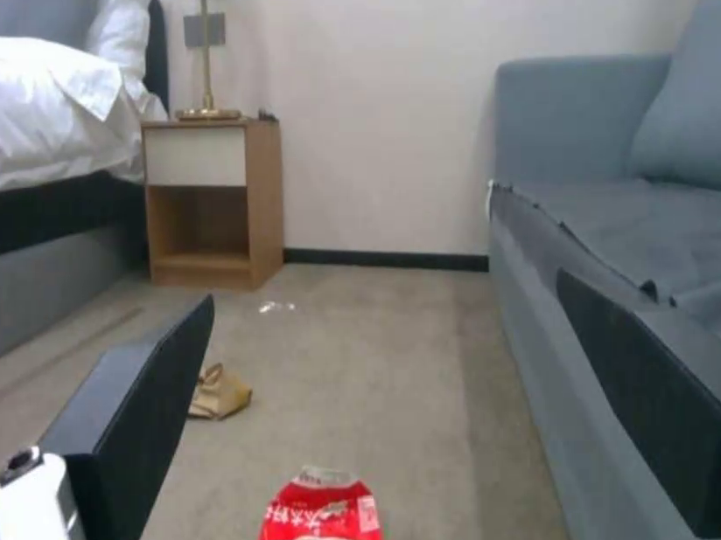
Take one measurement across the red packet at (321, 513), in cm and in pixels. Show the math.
True size: about 15.2 cm
Edges: (266, 512), (377, 515)
Size in pixels = sqrt((377 - 266)^2 + (515 - 512)^2) = 111 px
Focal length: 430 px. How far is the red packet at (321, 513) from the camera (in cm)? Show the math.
Depth = focal length * true size / size in pixels = 430 * 15.2 / 111 = 58.9 cm
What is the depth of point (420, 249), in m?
1.696
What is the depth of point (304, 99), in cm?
169.4
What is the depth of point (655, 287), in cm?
35.4
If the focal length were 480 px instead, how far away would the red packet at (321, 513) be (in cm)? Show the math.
Depth = focal length * true size / size in pixels = 480 * 15.2 / 111 = 65.7 cm
